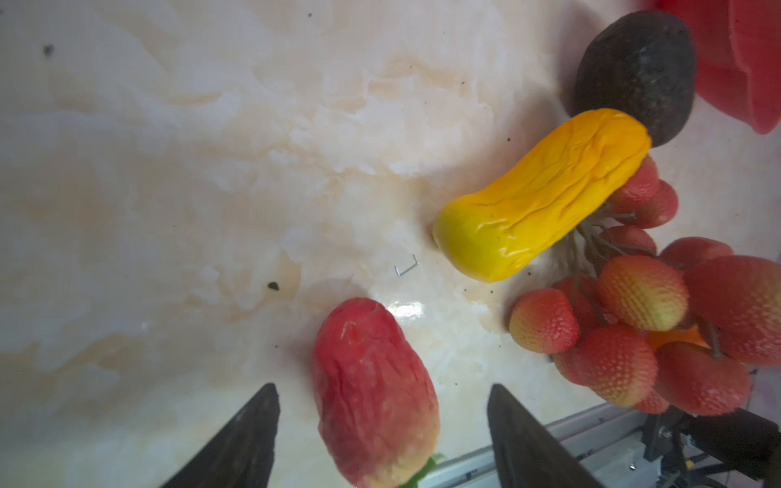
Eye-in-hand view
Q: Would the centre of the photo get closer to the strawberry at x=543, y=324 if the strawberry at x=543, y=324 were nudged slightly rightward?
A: no
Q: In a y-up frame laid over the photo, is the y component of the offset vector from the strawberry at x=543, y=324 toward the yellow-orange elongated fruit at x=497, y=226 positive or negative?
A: positive
